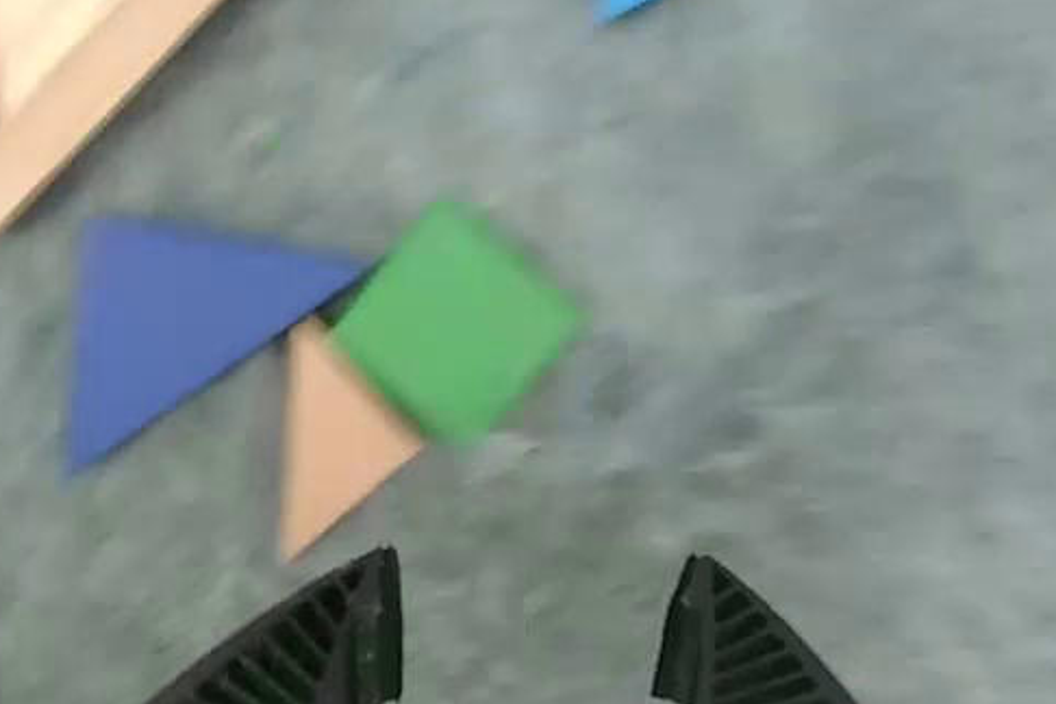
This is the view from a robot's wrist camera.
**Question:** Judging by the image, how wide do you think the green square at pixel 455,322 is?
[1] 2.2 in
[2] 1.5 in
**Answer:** [2] 1.5 in

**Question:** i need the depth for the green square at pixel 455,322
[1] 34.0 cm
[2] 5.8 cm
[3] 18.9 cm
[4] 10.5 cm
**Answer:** [3] 18.9 cm

